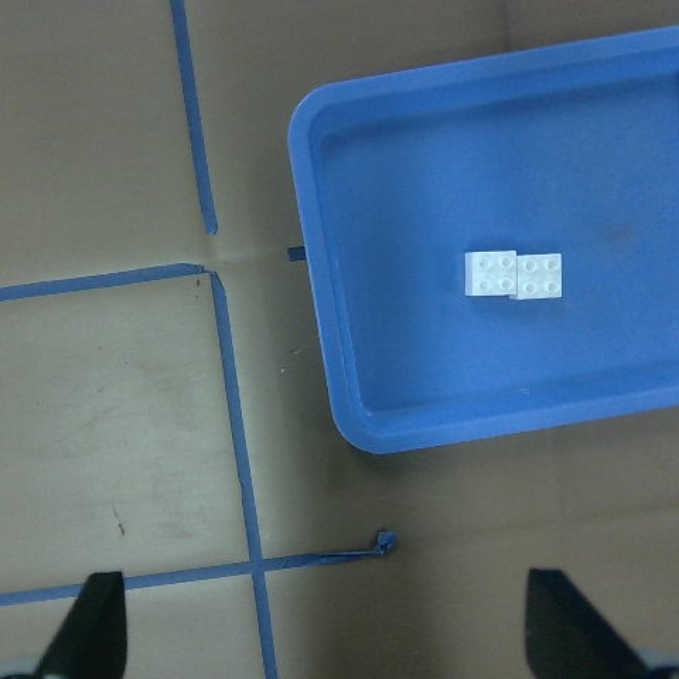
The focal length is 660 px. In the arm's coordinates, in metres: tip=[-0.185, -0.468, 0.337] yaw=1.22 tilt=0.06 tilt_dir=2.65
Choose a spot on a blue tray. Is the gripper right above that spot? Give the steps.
Blue tray: at (580, 149)
Where the gripper would land: (294, 390)
Offset right in the image ≈ 0.217 m
Offset up in the image ≈ 0.176 m
Image right, in the arm's axes = (cos(yaw), sin(yaw)) = (cos(1.22), sin(1.22)) = (0.344, 0.939)
Image up, in the arm's axes = (-sin(yaw), cos(yaw)) = (-0.939, 0.344)
Move = offset right · image right + offset up · image up = 0.217 · (0.344, 0.939) + 0.176 · (-0.939, 0.344) = (-0.091, 0.264) m
New position = tip + move = (-0.185, -0.468) + (-0.091, 0.264) = (-0.276, -0.204) m
Length of the move = √((-0.091)² + 0.264²) = 0.279 m
Lined up (within 0.02 m)? 0.279 ≥ 0.02, so no
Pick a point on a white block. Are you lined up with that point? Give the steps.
White block: at (490, 269)
Where the gripper would land: (294, 390)
Offset right in the image ≈ 0.144 m
Offset up in the image ≈ 0.088 m
Image right, in the arm's axes = (cos(yaw), sin(yaw)) = (cos(1.22), sin(1.22)) = (0.344, 0.939)
Image up, in the arm's axes = (-sin(yaw), cos(yaw)) = (-0.939, 0.344)
Move = offset right · image right + offset up · image up = 0.144 · (0.344, 0.939) + 0.088 · (-0.939, 0.344) = (-0.033, 0.165) m
New position = tip + move = (-0.185, -0.468) + (-0.033, 0.165) = (-0.218, -0.303) m
Length of the move = √((-0.033)² + 0.165²) = 0.168 m
Lined up (within 0.02 m)? 0.168 ≥ 0.02, so no
